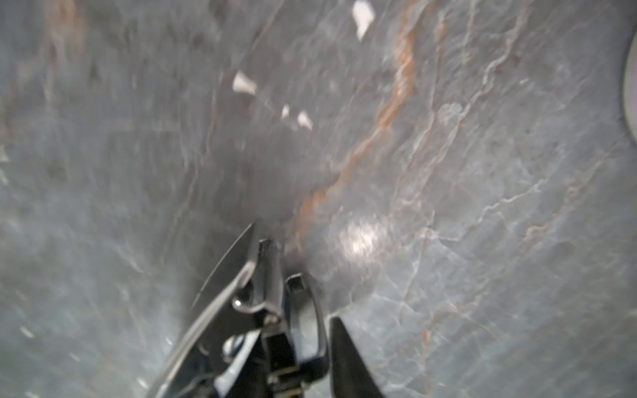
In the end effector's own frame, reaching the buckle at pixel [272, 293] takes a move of 1 inch left, 1 inch up and 0 inches back.
